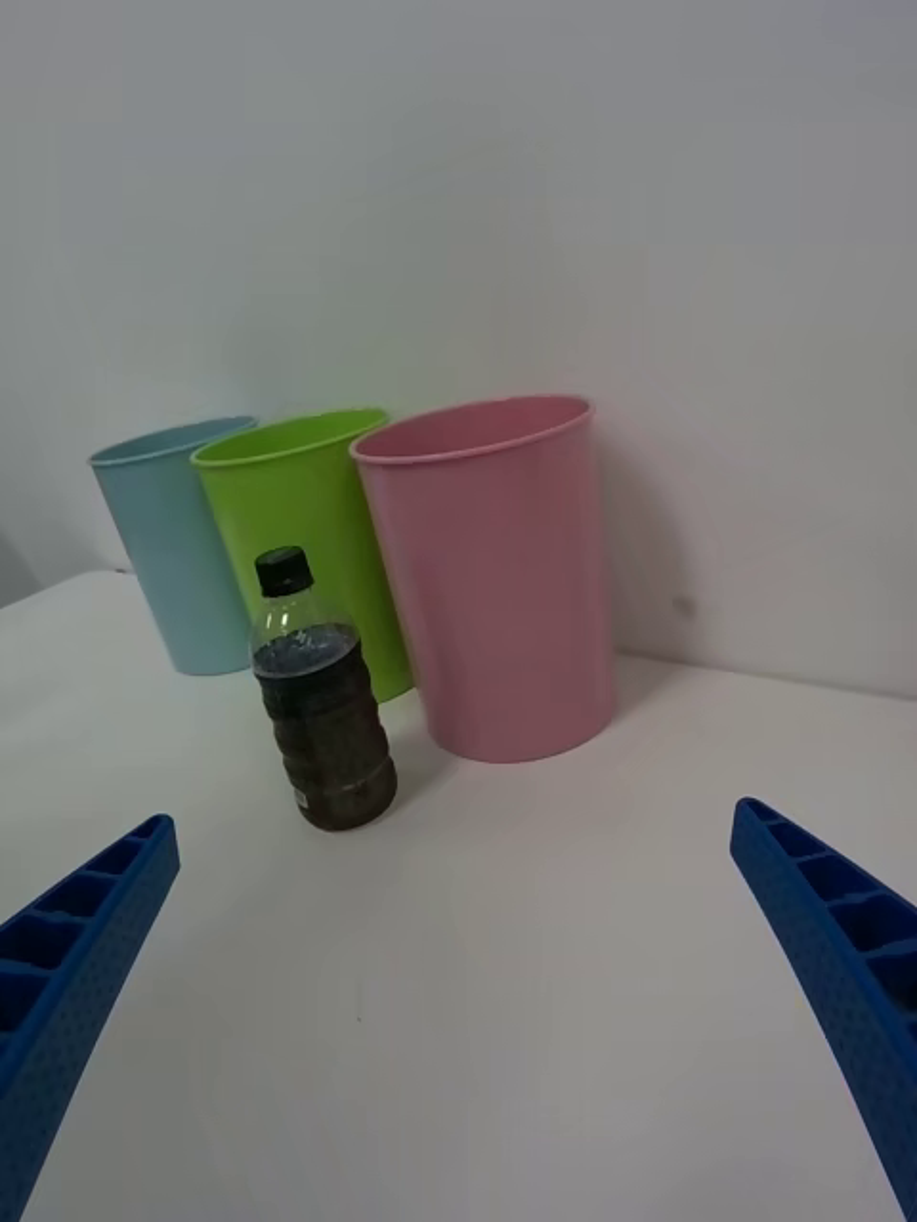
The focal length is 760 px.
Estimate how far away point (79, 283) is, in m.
0.855
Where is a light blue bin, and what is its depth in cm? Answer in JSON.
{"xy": [170, 547], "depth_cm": 67.1}
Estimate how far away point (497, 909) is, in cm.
40.5
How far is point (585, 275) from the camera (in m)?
0.506
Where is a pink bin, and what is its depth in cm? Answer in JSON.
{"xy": [497, 573], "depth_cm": 45.9}
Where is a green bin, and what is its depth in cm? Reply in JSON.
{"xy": [318, 537], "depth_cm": 55.6}
